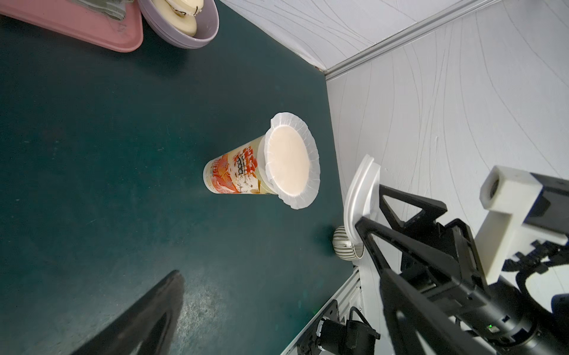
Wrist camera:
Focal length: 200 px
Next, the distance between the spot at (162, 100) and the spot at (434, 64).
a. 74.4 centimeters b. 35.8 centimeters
a

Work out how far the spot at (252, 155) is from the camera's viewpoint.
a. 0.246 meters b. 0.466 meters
a

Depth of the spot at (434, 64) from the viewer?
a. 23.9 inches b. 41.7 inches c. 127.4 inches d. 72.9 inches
a

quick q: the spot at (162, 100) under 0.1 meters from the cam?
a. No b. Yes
a

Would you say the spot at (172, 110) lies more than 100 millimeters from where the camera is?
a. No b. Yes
b

